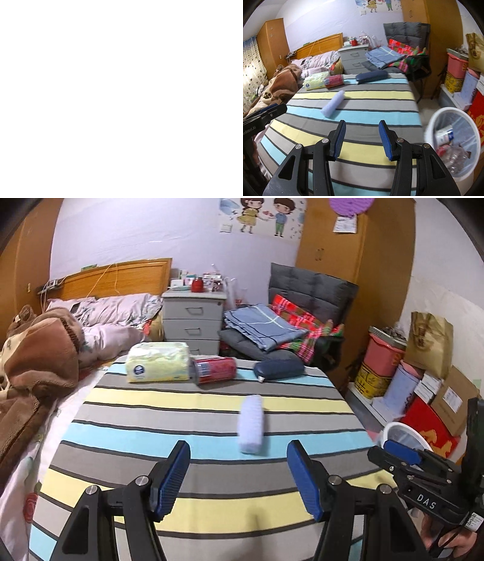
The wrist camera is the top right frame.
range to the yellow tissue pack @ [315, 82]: 400 millimetres
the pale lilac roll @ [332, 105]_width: 32 millimetres
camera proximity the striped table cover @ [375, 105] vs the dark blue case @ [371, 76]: the striped table cover
